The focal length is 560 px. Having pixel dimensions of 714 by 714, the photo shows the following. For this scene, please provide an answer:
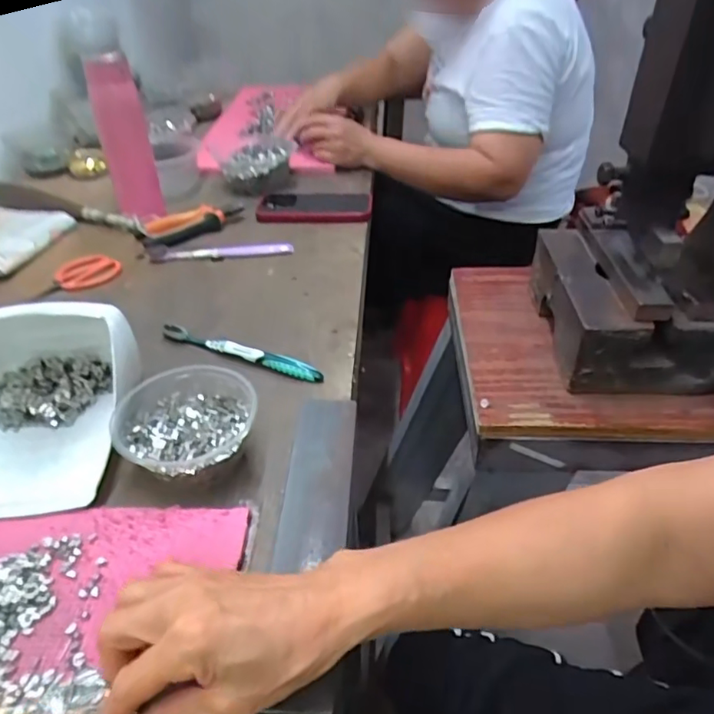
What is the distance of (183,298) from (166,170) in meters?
0.372

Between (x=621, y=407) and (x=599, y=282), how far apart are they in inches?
4.96

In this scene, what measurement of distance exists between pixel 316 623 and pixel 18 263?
0.638m

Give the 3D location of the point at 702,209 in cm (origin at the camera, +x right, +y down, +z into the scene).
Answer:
(37.3, -15.9, 60.0)

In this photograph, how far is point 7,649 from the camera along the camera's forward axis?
0.325m

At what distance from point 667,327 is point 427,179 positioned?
54.5 cm

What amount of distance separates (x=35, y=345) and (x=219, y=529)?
0.869 ft

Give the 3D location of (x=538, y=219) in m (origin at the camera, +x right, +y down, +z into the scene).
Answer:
(0.368, -0.277, 1.127)

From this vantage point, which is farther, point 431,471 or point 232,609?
point 431,471

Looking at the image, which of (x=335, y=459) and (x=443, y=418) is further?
(x=443, y=418)

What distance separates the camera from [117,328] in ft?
1.528

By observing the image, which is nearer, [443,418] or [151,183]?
[151,183]

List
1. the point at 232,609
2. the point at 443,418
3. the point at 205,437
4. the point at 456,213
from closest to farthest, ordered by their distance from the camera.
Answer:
the point at 232,609, the point at 205,437, the point at 443,418, the point at 456,213

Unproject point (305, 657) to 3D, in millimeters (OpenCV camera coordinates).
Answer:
(-25, 148, 274)

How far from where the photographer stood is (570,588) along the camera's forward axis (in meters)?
0.321

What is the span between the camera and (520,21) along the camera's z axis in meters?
0.827

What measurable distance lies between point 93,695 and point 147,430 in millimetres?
184

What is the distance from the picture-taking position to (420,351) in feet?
4.471

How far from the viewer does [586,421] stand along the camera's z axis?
0.524 metres

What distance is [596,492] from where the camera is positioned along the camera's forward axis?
0.347 meters

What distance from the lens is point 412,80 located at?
1302mm

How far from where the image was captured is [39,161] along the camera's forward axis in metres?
0.948

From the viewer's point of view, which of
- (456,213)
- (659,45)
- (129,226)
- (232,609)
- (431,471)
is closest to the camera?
(232,609)
